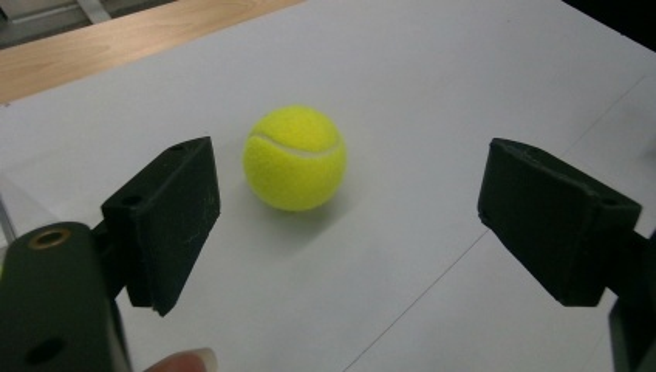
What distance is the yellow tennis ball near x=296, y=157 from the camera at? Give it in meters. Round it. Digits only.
0.19
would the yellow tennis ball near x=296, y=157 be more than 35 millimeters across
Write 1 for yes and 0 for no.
1
